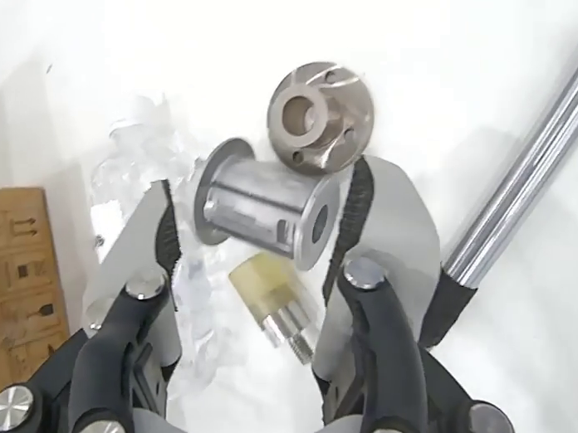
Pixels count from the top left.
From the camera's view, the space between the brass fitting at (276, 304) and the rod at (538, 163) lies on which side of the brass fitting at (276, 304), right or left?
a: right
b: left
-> a
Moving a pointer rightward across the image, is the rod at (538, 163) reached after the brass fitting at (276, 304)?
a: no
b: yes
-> b
